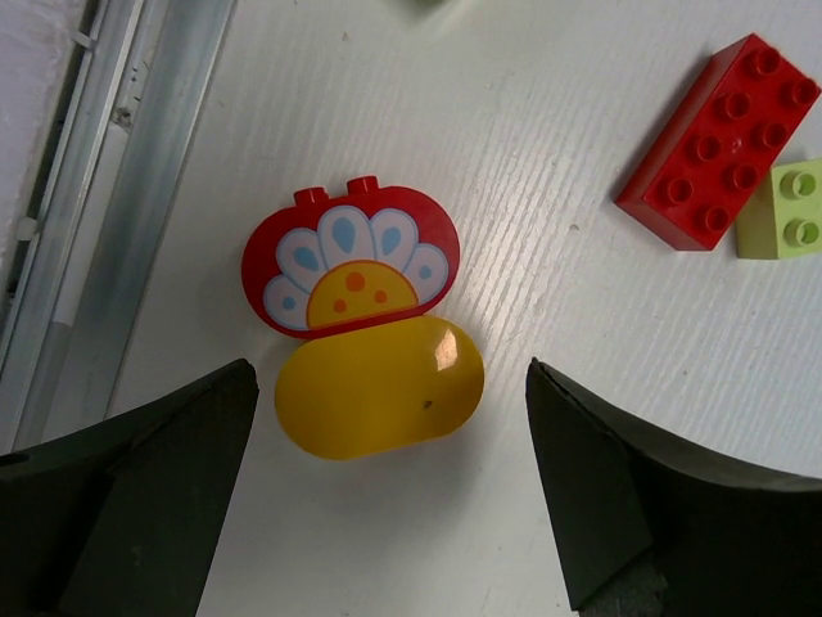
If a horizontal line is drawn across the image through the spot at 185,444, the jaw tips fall above it.
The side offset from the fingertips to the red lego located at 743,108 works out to 11.3 centimetres right.
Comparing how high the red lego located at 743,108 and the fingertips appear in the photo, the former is higher.
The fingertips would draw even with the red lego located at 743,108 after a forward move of 7.3 centimetres.
